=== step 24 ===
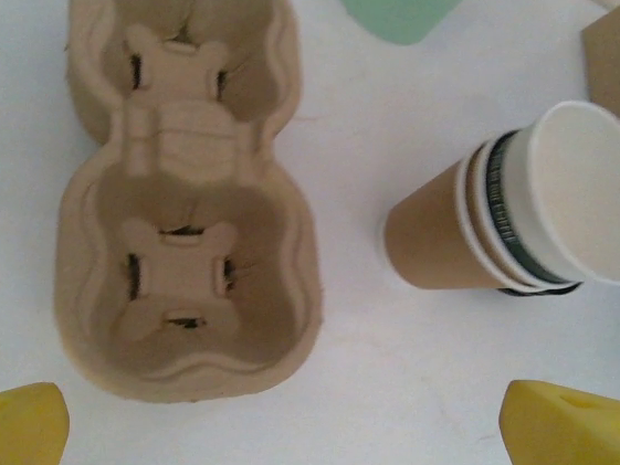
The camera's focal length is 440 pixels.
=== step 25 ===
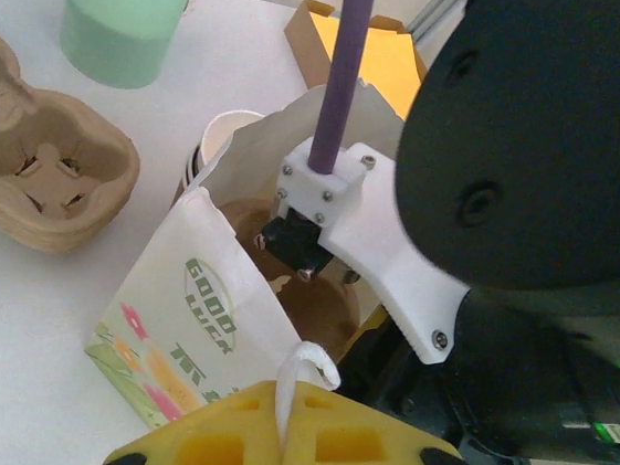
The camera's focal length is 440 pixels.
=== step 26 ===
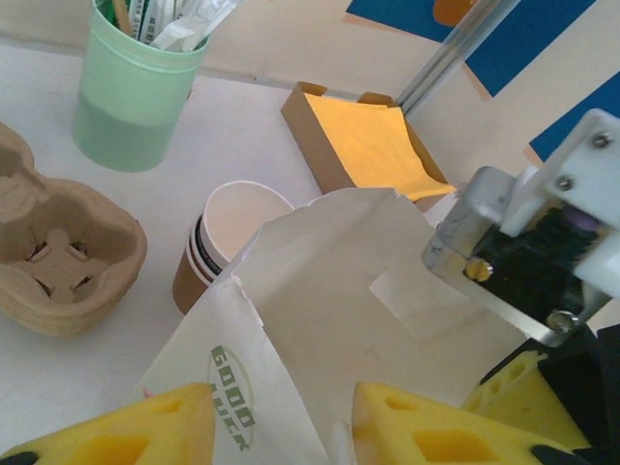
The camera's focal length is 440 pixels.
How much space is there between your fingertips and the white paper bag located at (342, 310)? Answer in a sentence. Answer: The white paper bag located at (342, 310) is located 172 mm from the end effector's fingertips.
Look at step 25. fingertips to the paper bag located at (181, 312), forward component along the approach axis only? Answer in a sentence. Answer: Along where the gripper points, the separation between its tips and the paper bag located at (181, 312) is 78 mm.
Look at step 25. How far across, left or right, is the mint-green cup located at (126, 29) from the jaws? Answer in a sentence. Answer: The left/right gap between the gripper fingers and the mint-green cup located at (126, 29) measures 139 mm to the left.
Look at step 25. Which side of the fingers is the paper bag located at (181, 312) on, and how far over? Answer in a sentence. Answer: For the fingers to line up with the paper bag located at (181, 312), the hand should shift 41 mm to the left.
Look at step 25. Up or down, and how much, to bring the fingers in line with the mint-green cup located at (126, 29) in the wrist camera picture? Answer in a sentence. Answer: To line the gripper up with the mint-green cup located at (126, 29) in its own frame, it must move 78 mm up.
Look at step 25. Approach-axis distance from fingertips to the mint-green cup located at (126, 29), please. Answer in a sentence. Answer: Only counting the approach direction, the mint-green cup located at (126, 29) is forward of the fingertip plane by 364 mm.
